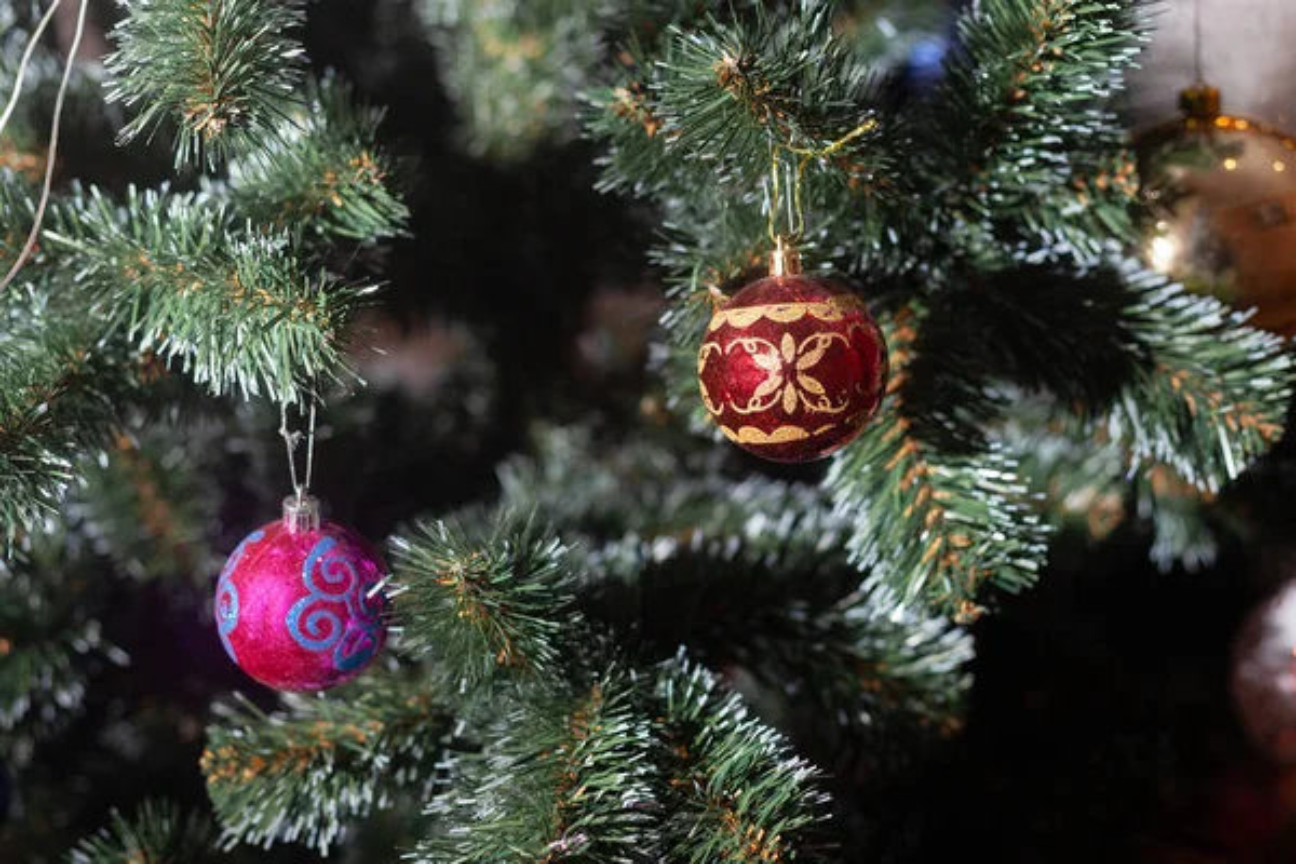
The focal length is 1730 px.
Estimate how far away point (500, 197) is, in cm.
83.2
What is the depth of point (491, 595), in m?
0.546
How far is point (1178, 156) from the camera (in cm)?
65.7
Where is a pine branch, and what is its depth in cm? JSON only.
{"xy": [785, 623], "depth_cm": 66.9}
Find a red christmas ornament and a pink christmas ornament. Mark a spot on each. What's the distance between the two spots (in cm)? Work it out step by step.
Red christmas ornament: pixel (791, 366), depth ≈ 53.6 cm
Pink christmas ornament: pixel (301, 601), depth ≈ 57.1 cm
Offset in the image plane ≈ 17.6 cm
Depth offset = 57.1 - 53.6 = 3.5 cm
Distance = sqrt(offset in the image plane^2 + depth offset^2) = sqrt(17.6^2 + 3.5^2) = 17.9 cm
